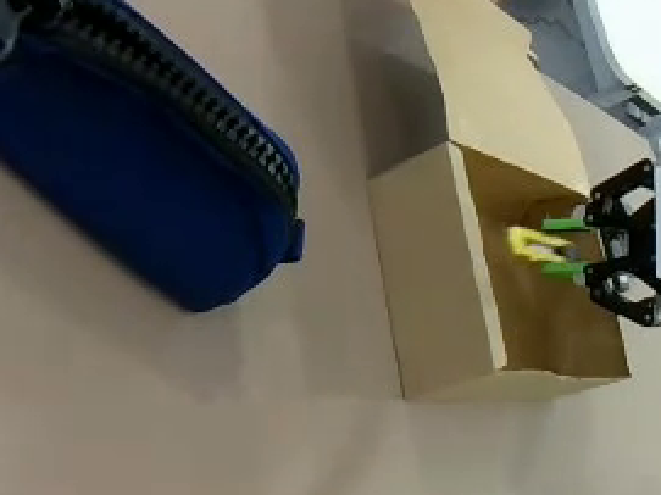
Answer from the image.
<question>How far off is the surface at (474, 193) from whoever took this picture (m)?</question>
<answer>around 0.784 m</answer>
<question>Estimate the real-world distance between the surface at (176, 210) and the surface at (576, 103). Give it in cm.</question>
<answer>around 76.9 cm</answer>
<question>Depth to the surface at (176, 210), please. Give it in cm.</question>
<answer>around 48.4 cm</answer>
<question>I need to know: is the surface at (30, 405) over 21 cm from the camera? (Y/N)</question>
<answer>Y</answer>
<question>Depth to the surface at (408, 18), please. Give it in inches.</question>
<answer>around 33.7 in</answer>
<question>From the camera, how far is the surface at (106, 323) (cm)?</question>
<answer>around 48.9 cm</answer>
